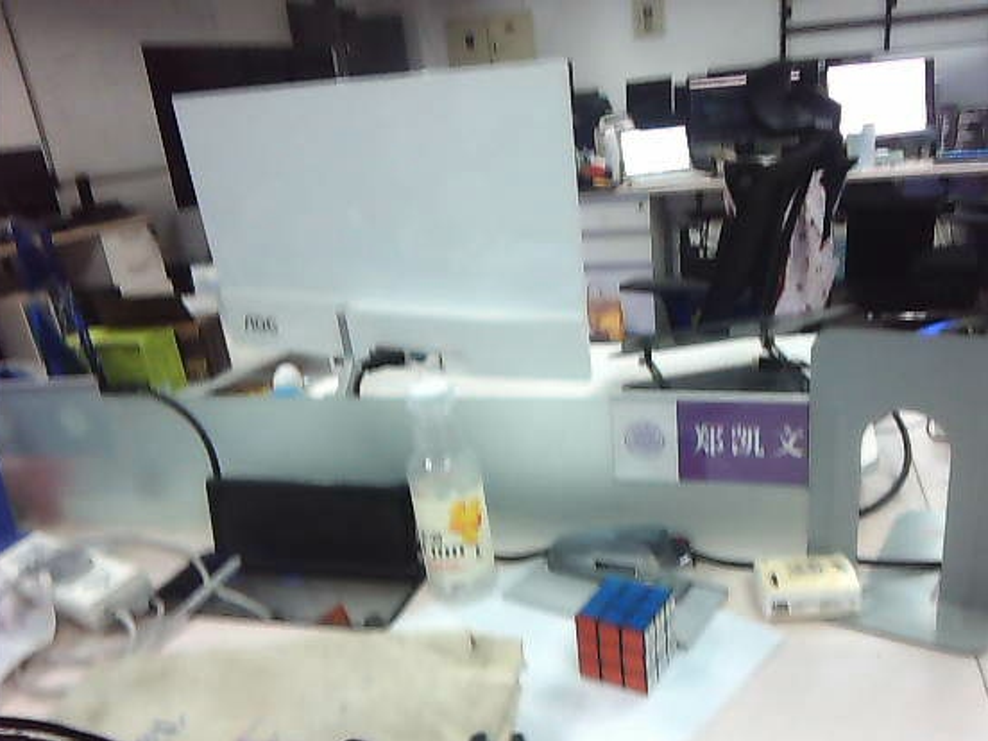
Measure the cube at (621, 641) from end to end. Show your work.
True size: about 7.8 cm
Opposite edges: (611, 682), (638, 582)
Apparent size = sqrt((638 - 611)^2 + (682 - 582)^2) = 104 px
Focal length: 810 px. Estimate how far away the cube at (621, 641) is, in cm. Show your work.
Distance from the camera = focal length * true size / apparent size = 810 * 7.8 / 104 = 60.8 cm
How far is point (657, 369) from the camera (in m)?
1.070
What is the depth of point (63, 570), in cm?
75.6
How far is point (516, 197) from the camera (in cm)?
83.4
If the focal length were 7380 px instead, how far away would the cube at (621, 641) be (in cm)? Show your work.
Distance from the camera = focal length * true size / apparent size = 7380 * 7.8 / 104 = 553.5 cm
